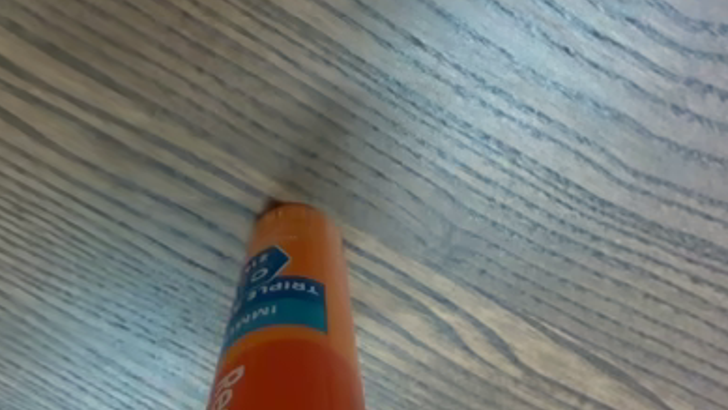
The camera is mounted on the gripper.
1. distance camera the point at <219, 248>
About 171 millimetres.
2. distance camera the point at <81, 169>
About 161 millimetres.
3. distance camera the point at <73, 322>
About 174 millimetres.
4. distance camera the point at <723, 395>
About 198 millimetres.
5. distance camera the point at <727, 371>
About 195 millimetres.
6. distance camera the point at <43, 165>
About 159 millimetres.
